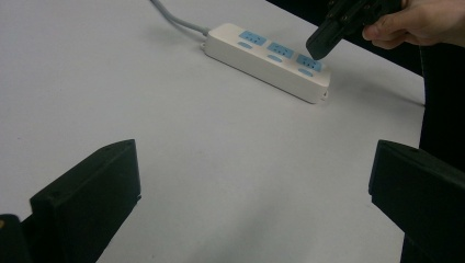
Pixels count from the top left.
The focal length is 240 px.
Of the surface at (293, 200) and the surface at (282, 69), the surface at (282, 69) is higher.
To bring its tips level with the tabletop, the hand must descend seventy-five millimetres.
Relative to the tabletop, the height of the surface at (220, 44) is twenty-three millimetres.
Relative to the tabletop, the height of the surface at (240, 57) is eighteen millimetres.
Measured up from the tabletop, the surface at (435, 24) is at one hundred fifteen millimetres.
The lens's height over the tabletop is one hundred fifty-four millimetres.
